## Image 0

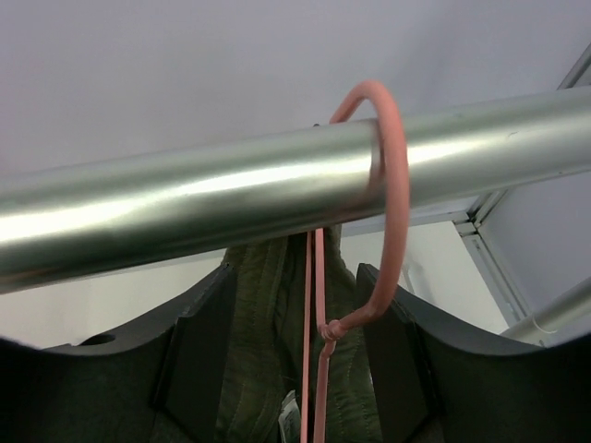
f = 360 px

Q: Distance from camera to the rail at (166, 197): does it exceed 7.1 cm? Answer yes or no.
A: No
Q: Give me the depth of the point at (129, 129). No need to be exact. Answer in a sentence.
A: It's about 42 cm away.
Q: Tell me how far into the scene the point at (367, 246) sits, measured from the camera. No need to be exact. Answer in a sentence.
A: I'd say 68 cm.
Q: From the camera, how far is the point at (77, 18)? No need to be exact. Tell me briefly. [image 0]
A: Estimated at 31 cm.
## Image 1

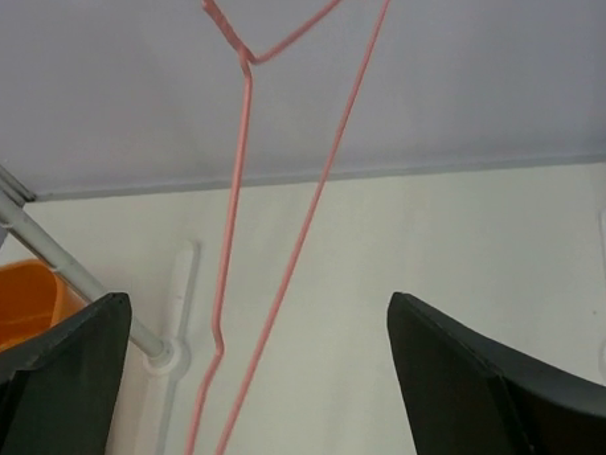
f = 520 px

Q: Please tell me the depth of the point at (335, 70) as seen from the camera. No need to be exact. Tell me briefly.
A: Roughly 65 cm.
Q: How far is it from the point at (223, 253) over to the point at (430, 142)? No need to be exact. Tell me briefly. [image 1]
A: About 33 cm, straight-line.
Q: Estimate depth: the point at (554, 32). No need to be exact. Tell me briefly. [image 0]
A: Maybe 44 cm.
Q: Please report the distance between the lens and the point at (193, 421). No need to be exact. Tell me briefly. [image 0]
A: Looks like 9 cm.
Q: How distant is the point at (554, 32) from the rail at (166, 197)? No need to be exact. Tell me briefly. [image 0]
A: Close to 56 cm.
